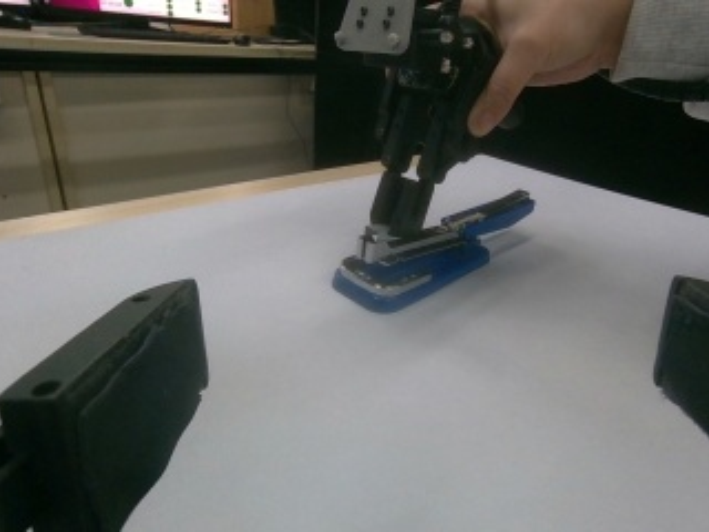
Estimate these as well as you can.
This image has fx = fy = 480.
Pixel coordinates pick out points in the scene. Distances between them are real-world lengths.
Please compute the straight-line distance between pixel <200, 247> and pixel <510, 103>.

0.246 m

How far into the scene is pixel <433, 69>, counting from the camera?

0.285 m

What distance is pixel <510, 103> from the camera at?

0.286 m

